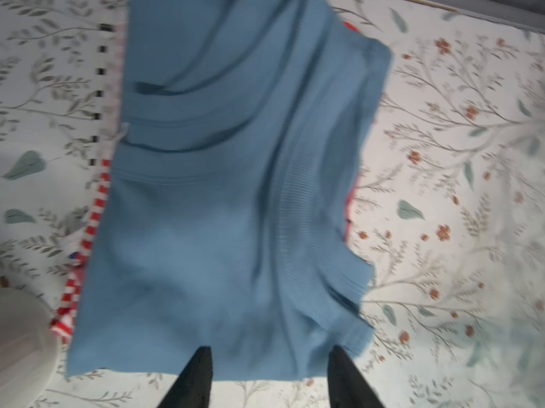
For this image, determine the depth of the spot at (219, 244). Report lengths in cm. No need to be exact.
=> I'd estimate 17 centimetres.
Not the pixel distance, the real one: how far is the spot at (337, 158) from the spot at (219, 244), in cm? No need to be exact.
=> The distance is about 10 centimetres.
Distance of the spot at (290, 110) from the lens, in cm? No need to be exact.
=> 17 centimetres, roughly.
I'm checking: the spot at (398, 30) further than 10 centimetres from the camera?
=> Yes.
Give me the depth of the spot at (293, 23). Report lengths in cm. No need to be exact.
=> The depth is 17 centimetres.
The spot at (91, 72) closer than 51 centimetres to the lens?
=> Yes.
